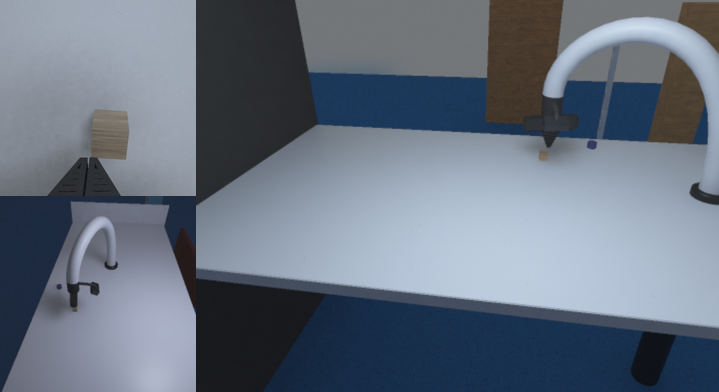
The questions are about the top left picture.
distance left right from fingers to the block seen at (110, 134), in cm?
right by 1.3 cm

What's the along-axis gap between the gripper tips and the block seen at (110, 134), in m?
0.017 m

